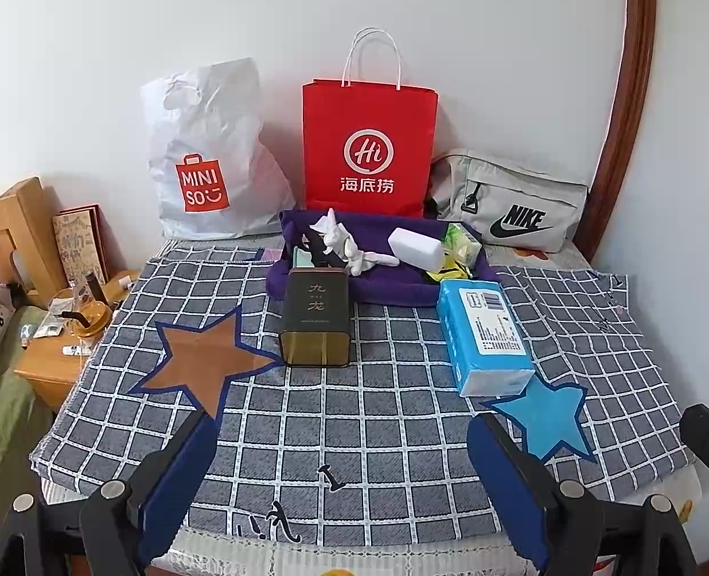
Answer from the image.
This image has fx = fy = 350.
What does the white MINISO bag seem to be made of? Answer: It seems to be made of thin plastic.
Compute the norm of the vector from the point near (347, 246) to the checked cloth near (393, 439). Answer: ~29.0 centimetres
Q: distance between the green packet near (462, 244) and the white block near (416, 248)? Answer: ~11.0 centimetres
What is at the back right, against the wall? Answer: A pale Nike bag
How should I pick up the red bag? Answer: Lift it by its white handles
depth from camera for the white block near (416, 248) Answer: ~50.9 centimetres
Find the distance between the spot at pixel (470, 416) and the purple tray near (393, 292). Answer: ~20.3 centimetres
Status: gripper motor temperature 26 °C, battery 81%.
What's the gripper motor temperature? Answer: The gripper motor temperature is 26 °C.
